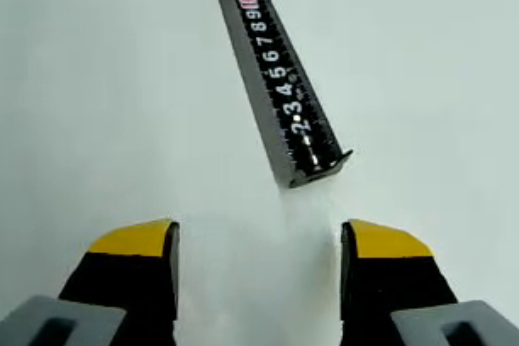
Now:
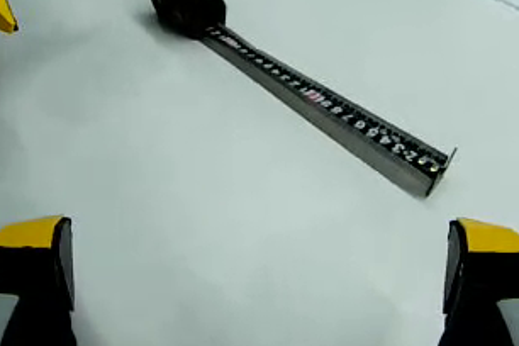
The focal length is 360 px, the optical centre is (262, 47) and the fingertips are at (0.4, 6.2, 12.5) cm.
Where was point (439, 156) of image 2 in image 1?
[334, 148]
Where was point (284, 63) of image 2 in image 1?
out of view
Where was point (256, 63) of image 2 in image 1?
out of view
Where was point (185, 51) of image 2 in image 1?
out of view
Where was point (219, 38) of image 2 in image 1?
out of view
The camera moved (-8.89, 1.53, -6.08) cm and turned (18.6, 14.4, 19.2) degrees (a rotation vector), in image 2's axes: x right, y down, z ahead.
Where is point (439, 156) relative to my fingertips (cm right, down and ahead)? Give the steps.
Same point in image 1: (334, 148)
Lens distortion: too large to triangulate
Depth ≈ 18.8 cm
Right of the camera ≈ 10.5 cm
Down from the camera ≈ 6.4 cm
Offset = (right, down, depth) − fingertips = (10.5, 6.4, 18.8) − (0.4, 6.2, 12.5) = (10.1, 0.2, 6.3) cm
Between the fingers? no
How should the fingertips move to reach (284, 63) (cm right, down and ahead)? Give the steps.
Same point in image 1: out of view, so can't triangulate
Depth ≈ 28.2 cm
Right of the camera = (x − centre x) × depth / focal length = (284 − 262) × 28.2 / 360 = 1.7 cm
Down from the camera = (y − centre y) × depth / focal length = (63 − 47) × 28.2 / 360 = 1.3 cm
Offset = (right, down, depth) − fingertips = (1.7, 1.3, 28.2) − (0.4, 6.2, 12.5) = (1.3, -4.9, 15.7) cm
Between the fingers? no
